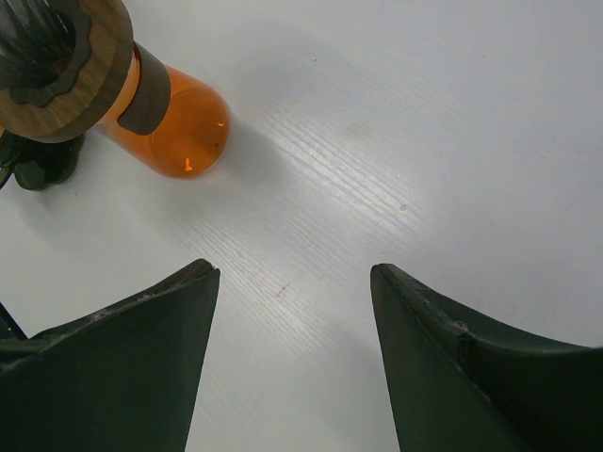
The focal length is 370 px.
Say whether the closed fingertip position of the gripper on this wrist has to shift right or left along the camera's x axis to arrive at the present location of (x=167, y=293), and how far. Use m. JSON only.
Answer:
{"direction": "left", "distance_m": 0.034}

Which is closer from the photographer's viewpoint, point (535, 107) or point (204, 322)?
point (204, 322)

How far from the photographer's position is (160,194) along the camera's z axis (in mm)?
339

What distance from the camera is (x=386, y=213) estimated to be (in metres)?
0.279

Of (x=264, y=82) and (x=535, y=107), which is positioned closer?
(x=535, y=107)

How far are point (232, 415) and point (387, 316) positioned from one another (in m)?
0.226

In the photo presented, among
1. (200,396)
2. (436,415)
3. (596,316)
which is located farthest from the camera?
(200,396)

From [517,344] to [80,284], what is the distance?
385mm

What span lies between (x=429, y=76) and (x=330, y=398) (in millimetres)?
255

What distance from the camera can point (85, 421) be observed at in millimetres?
63

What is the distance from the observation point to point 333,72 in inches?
11.98

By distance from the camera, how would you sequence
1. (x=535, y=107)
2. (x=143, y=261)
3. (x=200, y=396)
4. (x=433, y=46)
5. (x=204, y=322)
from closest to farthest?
(x=204, y=322) → (x=535, y=107) → (x=433, y=46) → (x=200, y=396) → (x=143, y=261)

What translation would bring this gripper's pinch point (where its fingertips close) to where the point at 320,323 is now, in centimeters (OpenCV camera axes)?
(1.9, 5.8, 13.4)

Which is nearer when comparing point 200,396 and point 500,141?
point 500,141

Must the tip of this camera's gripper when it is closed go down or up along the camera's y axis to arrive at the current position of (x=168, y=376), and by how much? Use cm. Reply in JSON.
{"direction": "down", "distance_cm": 2.2}

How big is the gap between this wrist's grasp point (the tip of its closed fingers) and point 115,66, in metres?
0.145

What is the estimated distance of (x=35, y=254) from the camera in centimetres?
37.7

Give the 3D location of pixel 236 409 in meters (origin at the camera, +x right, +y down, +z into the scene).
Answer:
(-0.051, 0.149, 0.295)

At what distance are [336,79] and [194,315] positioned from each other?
244 millimetres

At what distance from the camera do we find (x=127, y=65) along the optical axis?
0.652 feet

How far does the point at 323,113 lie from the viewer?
0.303 metres

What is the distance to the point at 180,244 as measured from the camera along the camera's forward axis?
1.075 ft

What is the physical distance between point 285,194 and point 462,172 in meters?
0.135

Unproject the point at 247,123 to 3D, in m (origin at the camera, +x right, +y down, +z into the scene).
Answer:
(-0.045, -0.086, 0.322)

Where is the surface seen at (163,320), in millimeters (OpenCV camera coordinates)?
(-34, 25, 93)

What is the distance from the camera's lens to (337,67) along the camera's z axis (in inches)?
11.95

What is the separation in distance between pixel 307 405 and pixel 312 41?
11.59 inches
